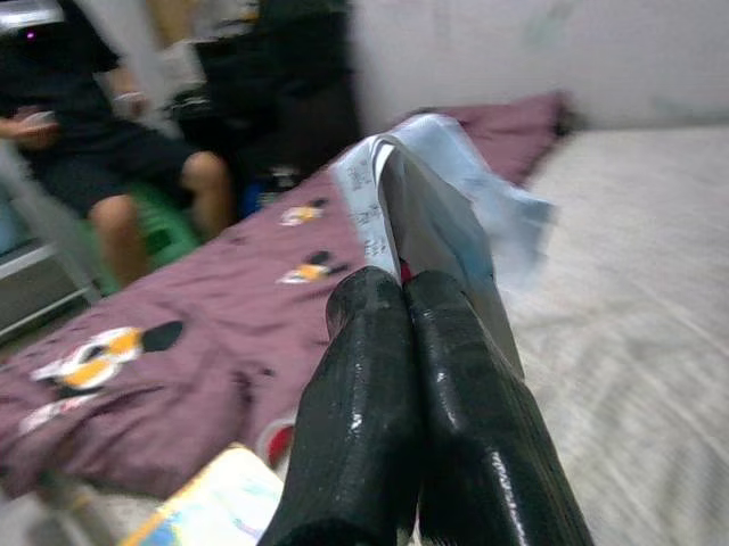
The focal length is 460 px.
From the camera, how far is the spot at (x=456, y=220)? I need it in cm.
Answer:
12.5 cm
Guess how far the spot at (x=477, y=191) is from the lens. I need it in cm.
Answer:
14.8 cm
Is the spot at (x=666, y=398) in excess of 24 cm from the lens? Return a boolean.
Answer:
true
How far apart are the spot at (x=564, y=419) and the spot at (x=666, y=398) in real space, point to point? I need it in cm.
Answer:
10.9 cm
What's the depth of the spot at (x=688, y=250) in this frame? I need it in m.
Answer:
0.703 m
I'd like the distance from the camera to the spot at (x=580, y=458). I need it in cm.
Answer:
45.9 cm
